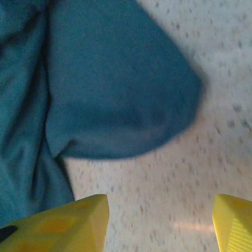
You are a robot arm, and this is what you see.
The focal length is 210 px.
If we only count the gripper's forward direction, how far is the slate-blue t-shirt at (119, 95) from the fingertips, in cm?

~6.0 cm

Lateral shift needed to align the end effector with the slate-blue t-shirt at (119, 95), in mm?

26 mm left

